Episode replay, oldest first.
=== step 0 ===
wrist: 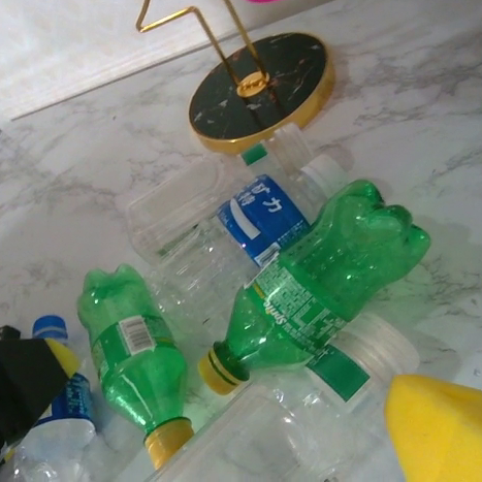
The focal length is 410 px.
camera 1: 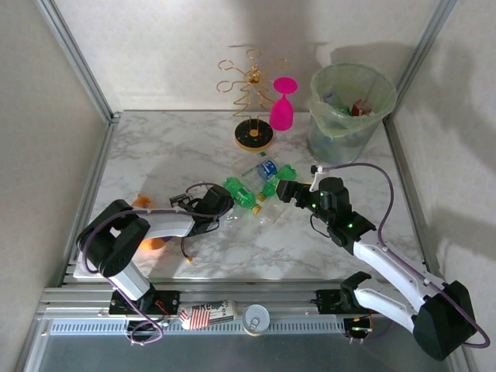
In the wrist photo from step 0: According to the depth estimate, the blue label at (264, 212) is 270 mm from the camera.
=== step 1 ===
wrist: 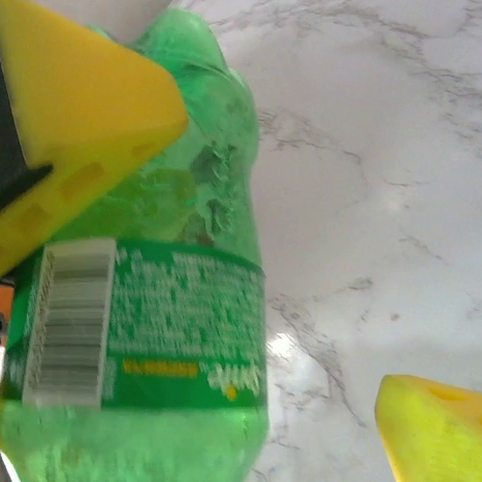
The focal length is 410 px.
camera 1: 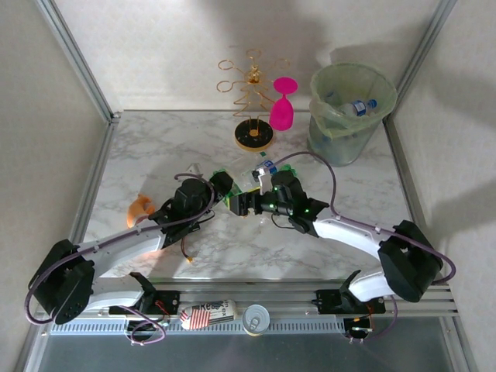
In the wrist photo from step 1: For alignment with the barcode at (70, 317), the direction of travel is left.
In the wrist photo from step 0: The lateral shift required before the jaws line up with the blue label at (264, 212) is 51 mm to the right.
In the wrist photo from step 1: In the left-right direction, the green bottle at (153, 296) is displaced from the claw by 6 mm to the left.
